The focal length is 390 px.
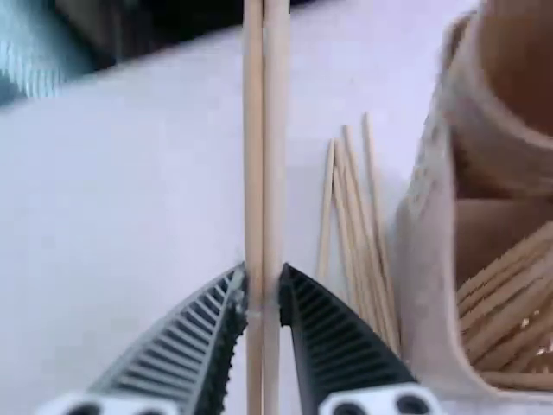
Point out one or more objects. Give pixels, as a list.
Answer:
- basket (425, 260)

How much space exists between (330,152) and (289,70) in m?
0.091

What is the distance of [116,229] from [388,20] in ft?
0.945

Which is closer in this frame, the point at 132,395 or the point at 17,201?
the point at 132,395

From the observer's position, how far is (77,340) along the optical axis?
303mm

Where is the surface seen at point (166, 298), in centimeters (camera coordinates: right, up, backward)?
(-8.5, -6.9, -29.8)

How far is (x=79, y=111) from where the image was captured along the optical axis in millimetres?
369

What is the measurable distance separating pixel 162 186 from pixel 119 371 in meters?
0.258

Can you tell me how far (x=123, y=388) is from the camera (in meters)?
0.080

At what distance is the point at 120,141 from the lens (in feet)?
1.150

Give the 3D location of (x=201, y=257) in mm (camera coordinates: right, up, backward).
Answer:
(-59, -38, -303)

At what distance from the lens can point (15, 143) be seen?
1.226 feet

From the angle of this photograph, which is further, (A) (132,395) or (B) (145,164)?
(B) (145,164)

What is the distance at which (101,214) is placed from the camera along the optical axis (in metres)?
0.333

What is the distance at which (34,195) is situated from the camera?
35.3cm

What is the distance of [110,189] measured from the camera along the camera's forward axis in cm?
33.9

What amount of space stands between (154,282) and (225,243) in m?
0.064

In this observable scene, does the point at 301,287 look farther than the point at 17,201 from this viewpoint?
No
